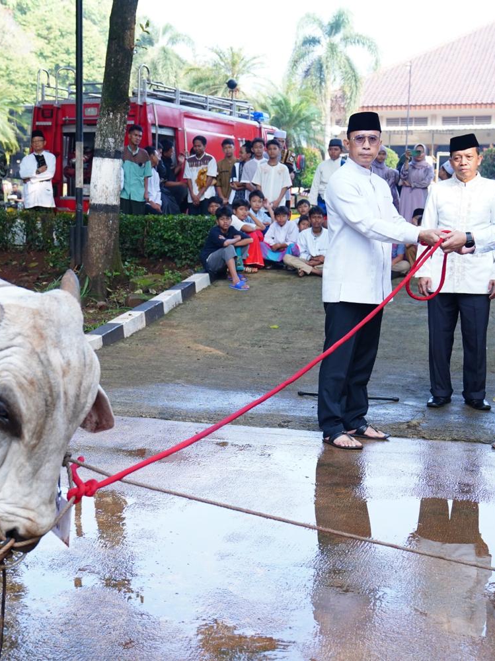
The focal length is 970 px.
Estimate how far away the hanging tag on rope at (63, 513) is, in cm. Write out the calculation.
Edges: (59, 480), (68, 546)
Physical size ≈ 19.7 cm
Apparent size = √((68 - 59)² + (546 - 480)²) = 67 px
Distance = focal length · physical size / apparent size = 970 · 19.7 / 67 = 285.2 cm
